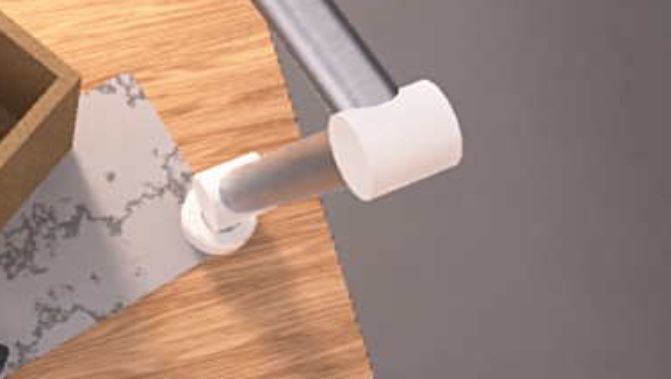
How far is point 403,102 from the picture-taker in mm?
770

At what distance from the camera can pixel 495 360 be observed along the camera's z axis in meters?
2.252

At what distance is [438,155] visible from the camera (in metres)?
0.774

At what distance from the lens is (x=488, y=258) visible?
7.527 feet

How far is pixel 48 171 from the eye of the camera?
1.258 metres

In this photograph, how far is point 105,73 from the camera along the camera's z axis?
1309mm

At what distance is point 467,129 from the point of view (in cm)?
234.6
